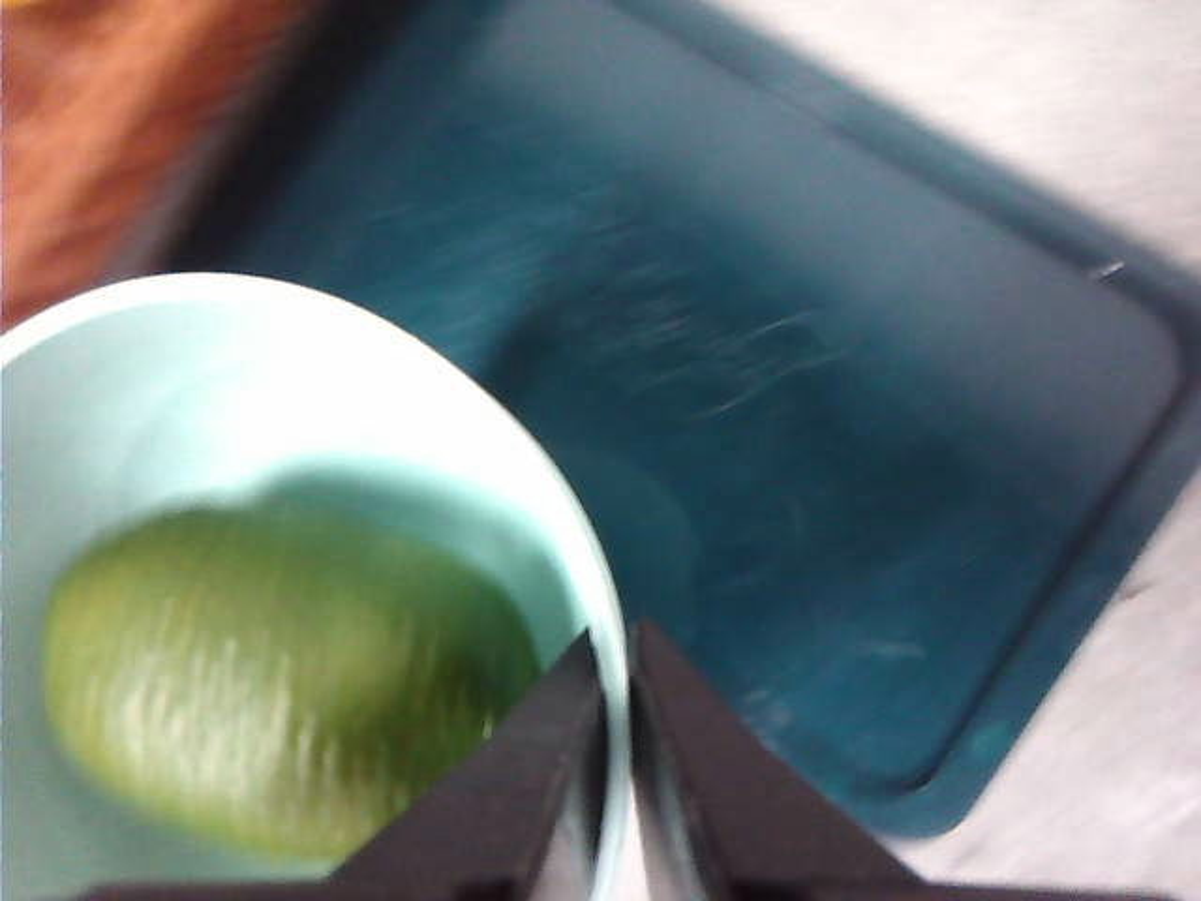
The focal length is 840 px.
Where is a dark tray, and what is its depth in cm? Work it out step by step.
Pixel: (860, 402)
Edges: (295, 72), (1105, 603)
Size in the image = sqrt((1105 - 295)^2 + (603 - 72)^2) = 969 px
Actual size: about 26.5 cm
Distance from the camera = focal length * actual size / size in the image = 840 * 26.5 / 969 = 23.0 cm
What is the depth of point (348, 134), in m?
0.247
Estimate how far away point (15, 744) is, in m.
0.138
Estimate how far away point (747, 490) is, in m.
0.224
